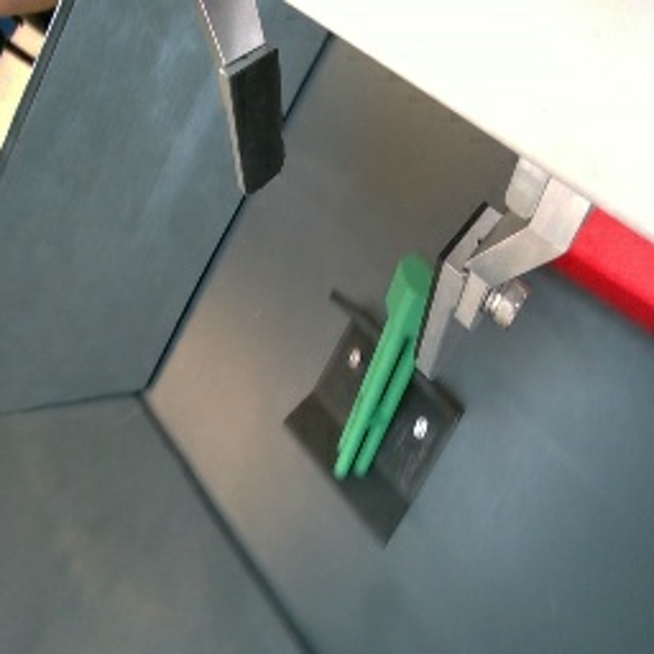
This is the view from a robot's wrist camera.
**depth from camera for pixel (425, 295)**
I'd estimate 10.0 inches.

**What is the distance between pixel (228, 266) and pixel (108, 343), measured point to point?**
Approximately 6.0 inches.

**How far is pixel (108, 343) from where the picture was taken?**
The depth is 17.8 inches.

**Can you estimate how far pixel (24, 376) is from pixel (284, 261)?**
I get 12.2 inches.

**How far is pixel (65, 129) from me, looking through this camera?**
The depth is 15.4 inches.

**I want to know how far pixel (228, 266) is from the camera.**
Around 17.7 inches.

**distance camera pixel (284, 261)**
16.7 inches.

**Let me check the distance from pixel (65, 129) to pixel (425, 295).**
Best guess: 14.7 inches.

